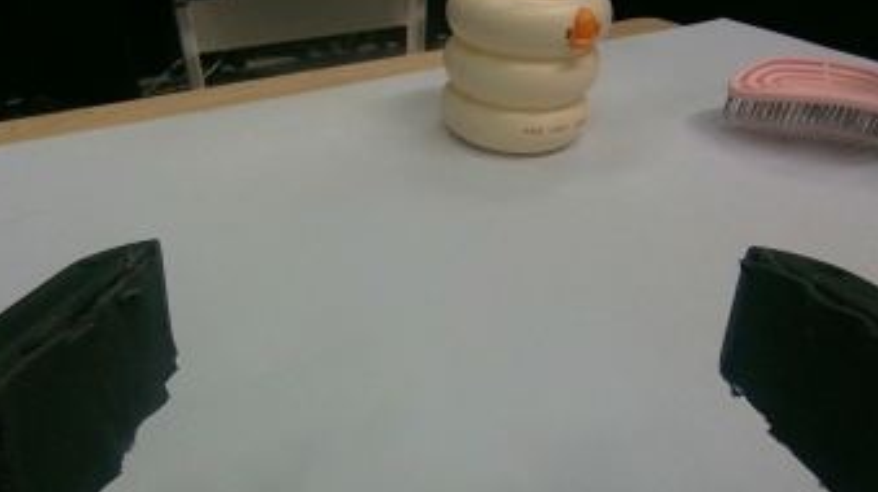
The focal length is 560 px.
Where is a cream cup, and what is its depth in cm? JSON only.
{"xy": [524, 58], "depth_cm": 33.5}
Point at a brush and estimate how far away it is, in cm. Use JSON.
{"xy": [830, 102], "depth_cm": 37.3}
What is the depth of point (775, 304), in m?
0.08
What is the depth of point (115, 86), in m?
1.60
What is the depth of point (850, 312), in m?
0.07
